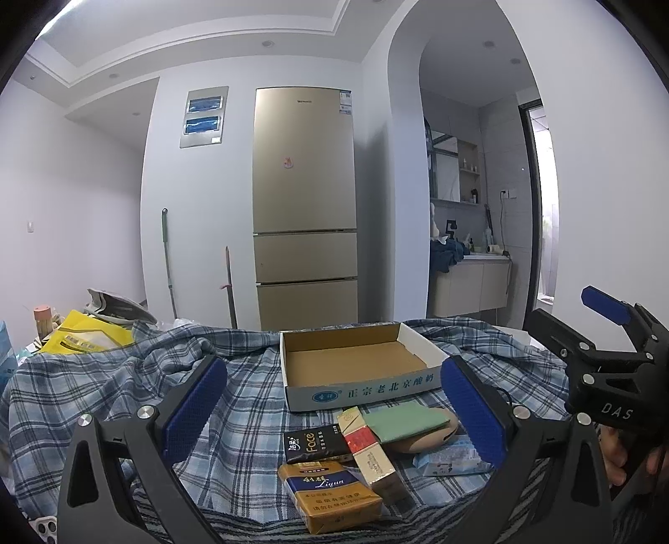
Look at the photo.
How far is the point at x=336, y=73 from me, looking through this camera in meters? 1.56
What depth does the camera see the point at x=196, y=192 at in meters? 1.52
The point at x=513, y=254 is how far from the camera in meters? 1.79
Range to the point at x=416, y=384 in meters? 0.32
